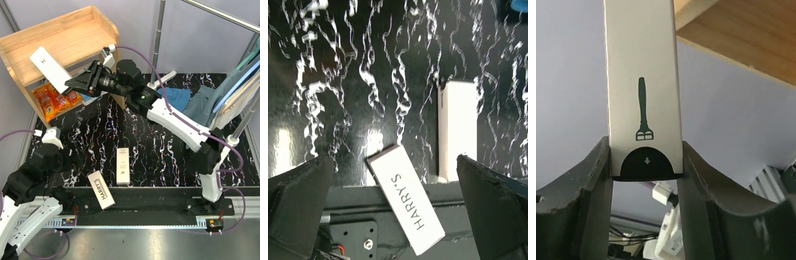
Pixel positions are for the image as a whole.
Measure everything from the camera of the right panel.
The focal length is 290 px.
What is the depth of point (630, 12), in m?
0.128
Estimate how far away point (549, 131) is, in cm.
62.5
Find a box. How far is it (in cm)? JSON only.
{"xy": [639, 50], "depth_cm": 12.5}
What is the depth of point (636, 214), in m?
0.752
